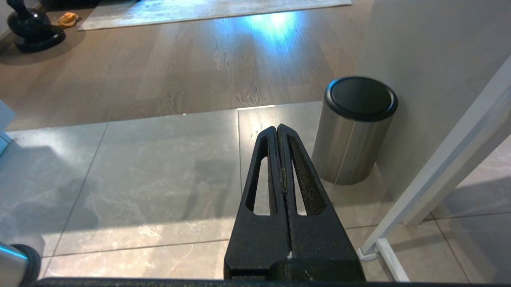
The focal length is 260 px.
> From the camera, how far is the steel bin? A rough figure will do.
roughly 70 cm
> longest dimension the steel bin
A rough figure will do.
roughly 35 cm
> Tell me the width of the steel bin in the real world. A rough figure will do.
roughly 19 cm
